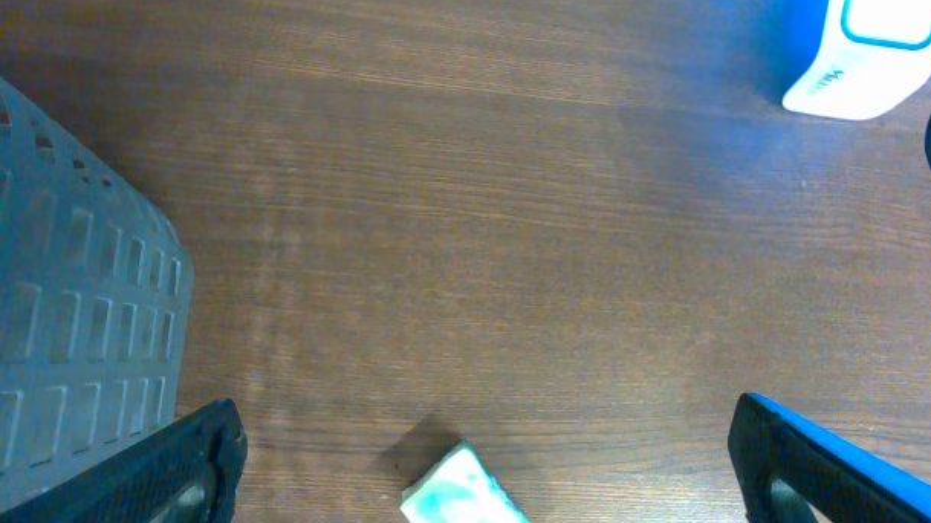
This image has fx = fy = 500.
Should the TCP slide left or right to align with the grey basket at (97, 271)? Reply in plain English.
Left, no doubt.
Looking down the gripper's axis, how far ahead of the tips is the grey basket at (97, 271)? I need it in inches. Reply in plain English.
The grey basket at (97, 271) is 4.6 in ahead.
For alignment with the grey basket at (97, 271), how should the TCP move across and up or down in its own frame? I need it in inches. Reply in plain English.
You'd move 6.8 in to the left and 1.2 in down.
